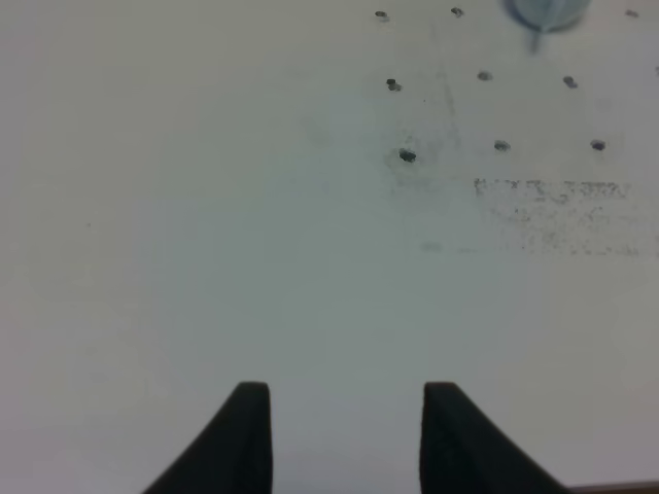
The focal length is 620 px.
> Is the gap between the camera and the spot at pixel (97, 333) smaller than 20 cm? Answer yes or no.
no
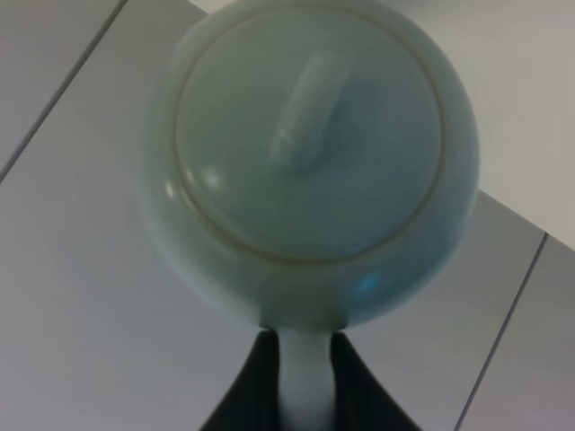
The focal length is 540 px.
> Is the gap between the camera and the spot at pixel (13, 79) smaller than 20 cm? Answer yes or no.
no
